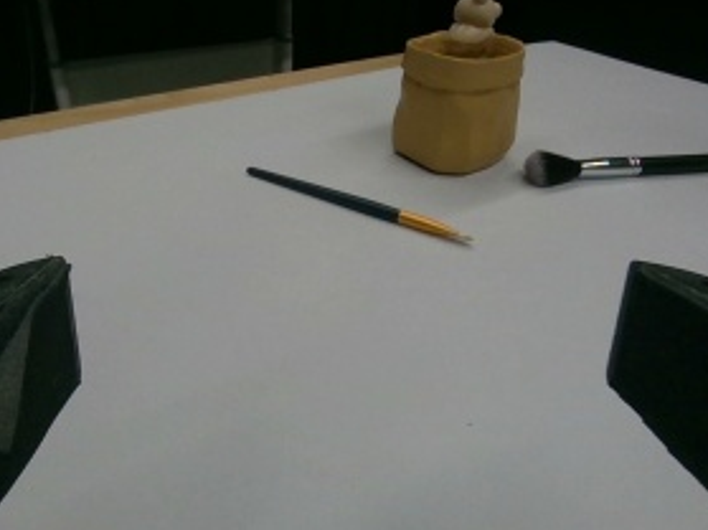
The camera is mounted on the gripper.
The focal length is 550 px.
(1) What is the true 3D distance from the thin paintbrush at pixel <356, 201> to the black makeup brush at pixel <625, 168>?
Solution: Straight line: 188 millimetres.
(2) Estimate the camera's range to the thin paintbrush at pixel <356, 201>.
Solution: The thin paintbrush at pixel <356, 201> sits about 332 millimetres away.
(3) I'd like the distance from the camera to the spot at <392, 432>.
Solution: It's roughly 206 millimetres from the lens.
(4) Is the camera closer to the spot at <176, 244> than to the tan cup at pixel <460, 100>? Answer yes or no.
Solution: yes
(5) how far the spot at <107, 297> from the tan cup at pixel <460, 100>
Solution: About 236 millimetres apart.
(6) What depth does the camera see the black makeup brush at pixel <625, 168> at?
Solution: Close to 387 millimetres.
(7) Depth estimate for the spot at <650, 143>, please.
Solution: Around 448 millimetres.
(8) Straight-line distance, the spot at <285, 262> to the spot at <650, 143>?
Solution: It's about 322 millimetres.
